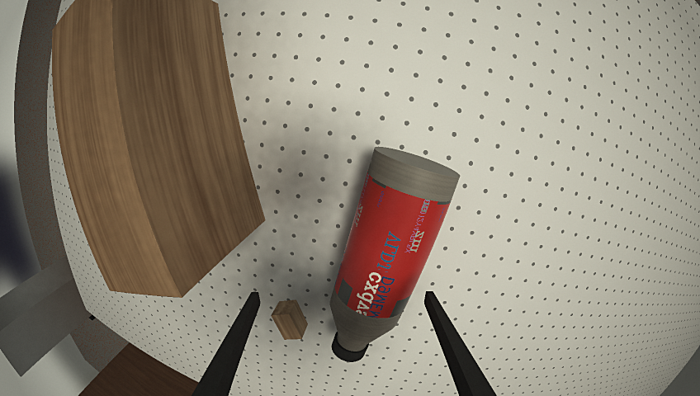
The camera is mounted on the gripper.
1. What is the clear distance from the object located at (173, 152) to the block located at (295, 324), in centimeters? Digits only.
8.2
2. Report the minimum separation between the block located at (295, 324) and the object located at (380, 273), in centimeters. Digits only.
3.0
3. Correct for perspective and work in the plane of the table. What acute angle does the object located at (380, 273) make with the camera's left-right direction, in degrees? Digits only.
75
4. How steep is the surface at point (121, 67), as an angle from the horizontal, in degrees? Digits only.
90
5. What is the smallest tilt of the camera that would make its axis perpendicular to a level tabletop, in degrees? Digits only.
19
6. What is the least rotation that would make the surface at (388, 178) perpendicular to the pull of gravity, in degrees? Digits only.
34
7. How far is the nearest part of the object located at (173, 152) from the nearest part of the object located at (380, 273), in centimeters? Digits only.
7.0
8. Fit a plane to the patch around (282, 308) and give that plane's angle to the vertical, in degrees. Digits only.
0
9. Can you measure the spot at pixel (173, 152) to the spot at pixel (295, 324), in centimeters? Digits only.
17.7
